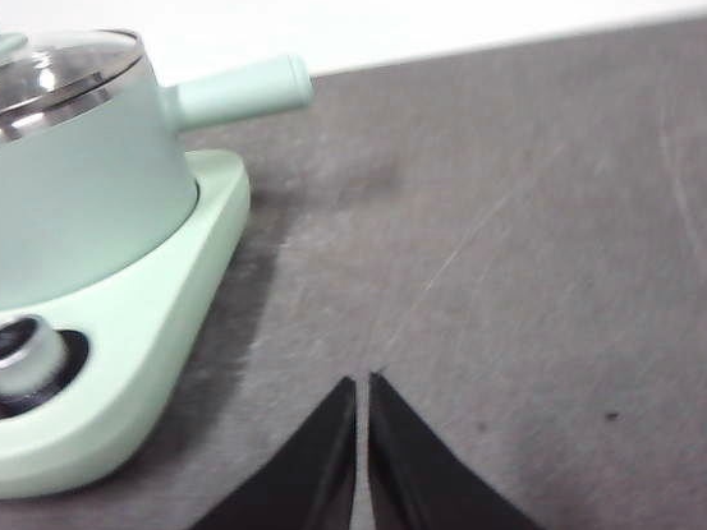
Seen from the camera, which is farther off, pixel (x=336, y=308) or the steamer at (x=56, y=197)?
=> Pixel (x=336, y=308)
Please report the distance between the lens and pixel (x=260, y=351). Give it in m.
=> 0.313 m
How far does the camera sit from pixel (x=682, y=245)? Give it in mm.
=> 316 mm
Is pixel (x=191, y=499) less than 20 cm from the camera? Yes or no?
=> No
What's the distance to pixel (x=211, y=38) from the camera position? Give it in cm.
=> 69.5 cm
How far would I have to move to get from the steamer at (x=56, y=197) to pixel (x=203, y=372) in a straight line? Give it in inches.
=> 4.4 in
